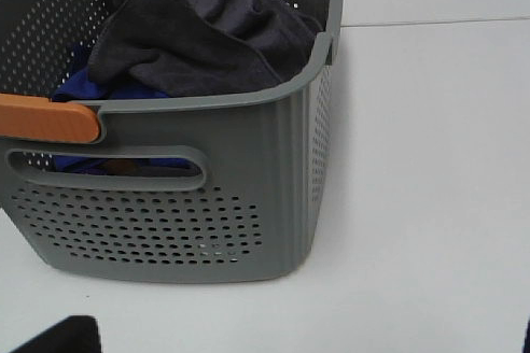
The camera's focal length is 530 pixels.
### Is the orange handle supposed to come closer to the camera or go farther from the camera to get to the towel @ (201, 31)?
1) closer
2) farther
2

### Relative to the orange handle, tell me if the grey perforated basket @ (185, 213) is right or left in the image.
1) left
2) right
2

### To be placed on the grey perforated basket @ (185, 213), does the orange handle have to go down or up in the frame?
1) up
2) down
2

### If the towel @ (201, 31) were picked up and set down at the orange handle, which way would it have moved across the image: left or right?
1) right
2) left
2

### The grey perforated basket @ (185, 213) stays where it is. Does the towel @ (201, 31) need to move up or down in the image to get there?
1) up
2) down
2

